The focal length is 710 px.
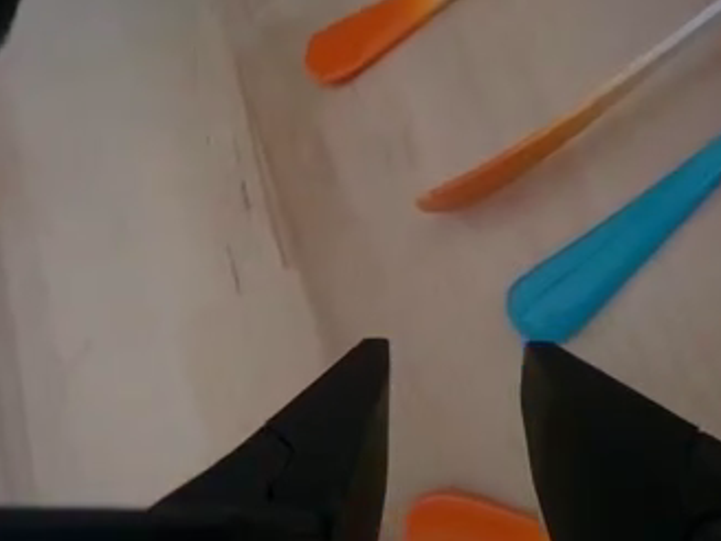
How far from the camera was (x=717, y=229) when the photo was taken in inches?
6.16

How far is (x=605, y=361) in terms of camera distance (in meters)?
0.164

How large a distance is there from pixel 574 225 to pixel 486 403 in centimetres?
4.9

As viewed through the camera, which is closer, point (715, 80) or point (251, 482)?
point (251, 482)

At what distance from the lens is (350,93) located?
20.4 centimetres

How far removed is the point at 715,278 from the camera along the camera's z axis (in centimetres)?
15.5

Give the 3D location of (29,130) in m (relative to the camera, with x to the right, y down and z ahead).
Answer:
(-0.119, -0.050, 0.262)

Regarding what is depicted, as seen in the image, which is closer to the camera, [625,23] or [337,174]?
[625,23]

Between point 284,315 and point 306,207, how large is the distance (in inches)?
1.23

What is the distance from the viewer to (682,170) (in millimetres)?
160

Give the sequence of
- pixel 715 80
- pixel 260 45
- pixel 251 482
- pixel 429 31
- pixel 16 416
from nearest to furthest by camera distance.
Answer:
pixel 251 482
pixel 715 80
pixel 429 31
pixel 260 45
pixel 16 416

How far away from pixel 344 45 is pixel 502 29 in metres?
0.047

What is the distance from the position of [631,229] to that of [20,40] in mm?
232

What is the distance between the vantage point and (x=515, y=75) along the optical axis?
0.183 meters

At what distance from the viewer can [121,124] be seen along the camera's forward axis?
0.242 meters

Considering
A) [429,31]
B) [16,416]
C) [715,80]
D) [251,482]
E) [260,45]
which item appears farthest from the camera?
[16,416]

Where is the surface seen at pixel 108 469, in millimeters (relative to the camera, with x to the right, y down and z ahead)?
(-77, 61, 224)

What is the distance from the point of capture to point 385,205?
0.638ft

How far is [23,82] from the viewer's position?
0.878ft

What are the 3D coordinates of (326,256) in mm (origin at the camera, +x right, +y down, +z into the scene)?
(-9, -4, 200)

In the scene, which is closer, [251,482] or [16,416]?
[251,482]

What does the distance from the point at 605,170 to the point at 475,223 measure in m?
0.035

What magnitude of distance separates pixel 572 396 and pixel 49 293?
0.683 feet
